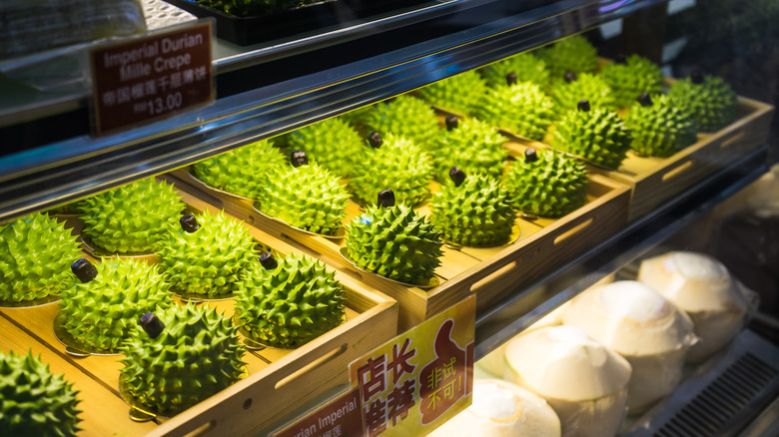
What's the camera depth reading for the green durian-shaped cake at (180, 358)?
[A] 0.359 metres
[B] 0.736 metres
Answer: [B]
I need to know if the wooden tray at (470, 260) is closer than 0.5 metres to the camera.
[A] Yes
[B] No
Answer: [B]
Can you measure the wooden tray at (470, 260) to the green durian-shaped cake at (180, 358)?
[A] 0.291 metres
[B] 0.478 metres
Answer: [A]
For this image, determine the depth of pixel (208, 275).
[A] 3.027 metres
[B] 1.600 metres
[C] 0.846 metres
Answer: [C]
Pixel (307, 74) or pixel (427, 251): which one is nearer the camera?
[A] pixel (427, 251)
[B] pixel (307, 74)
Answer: [B]
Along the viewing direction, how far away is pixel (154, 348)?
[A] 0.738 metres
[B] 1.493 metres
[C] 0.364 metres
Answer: [A]
